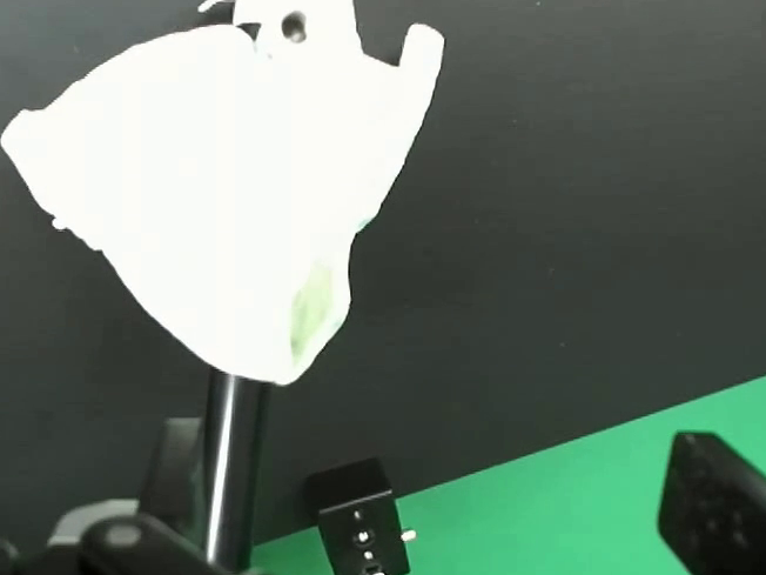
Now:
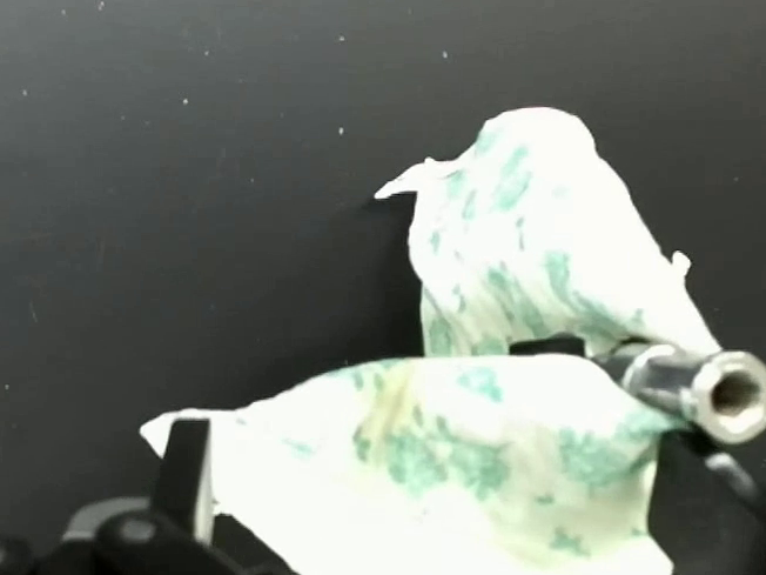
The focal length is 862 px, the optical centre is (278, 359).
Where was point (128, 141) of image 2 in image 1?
out of view
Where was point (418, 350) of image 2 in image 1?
hidden
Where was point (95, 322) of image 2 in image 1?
out of view
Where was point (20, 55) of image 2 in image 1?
out of view
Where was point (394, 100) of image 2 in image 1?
out of view
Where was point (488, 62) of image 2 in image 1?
out of view
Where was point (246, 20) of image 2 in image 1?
out of view
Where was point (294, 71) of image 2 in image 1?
out of view
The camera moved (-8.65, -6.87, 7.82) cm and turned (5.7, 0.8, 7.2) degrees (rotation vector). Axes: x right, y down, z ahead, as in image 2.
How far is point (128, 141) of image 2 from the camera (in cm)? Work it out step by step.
Same point in image 1: out of view, so can't triangulate
Depth ~ 29.6 cm
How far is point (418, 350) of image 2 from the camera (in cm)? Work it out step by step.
Same point in image 1: hidden, so can't triangulate
Depth ~ 34.5 cm
